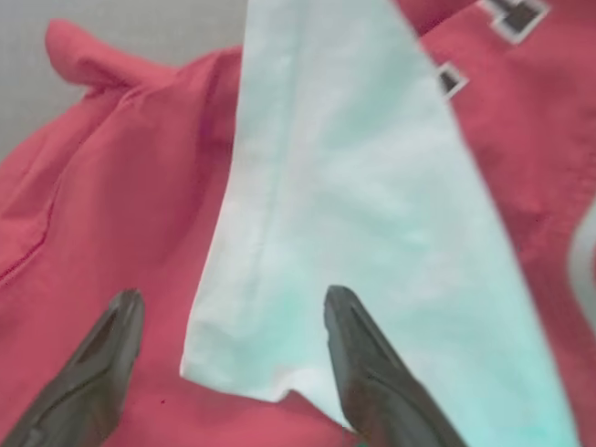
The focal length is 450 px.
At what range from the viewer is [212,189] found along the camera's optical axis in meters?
0.151

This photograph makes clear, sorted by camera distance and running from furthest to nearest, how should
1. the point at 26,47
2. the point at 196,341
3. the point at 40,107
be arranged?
the point at 26,47 > the point at 40,107 > the point at 196,341

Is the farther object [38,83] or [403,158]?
[38,83]

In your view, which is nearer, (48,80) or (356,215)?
(356,215)

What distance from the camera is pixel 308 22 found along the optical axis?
13.8 cm

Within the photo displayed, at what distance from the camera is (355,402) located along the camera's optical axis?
0.084 m

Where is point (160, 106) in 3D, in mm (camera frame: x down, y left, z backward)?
(-38, 45, -146)

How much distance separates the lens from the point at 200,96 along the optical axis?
0.488 ft

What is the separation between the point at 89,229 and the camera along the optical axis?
13.4 centimetres

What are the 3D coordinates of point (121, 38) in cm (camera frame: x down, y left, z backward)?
(-11.0, 10.5, -26.5)

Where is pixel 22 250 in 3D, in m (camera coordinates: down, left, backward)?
(0.009, 0.095, -0.143)

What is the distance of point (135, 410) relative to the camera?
0.393ft

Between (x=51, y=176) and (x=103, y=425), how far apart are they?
124mm

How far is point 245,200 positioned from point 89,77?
95 mm

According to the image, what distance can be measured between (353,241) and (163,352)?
6.5cm

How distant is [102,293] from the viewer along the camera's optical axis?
0.430 ft

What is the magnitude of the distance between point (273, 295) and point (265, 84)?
0.063 metres

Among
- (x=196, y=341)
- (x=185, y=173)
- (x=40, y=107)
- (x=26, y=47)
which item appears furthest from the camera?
(x=26, y=47)

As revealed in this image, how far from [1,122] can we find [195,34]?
0.394ft

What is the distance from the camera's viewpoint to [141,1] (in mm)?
304

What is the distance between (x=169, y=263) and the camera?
142mm

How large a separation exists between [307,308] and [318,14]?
8.5 cm

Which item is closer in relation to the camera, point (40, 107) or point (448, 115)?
point (448, 115)
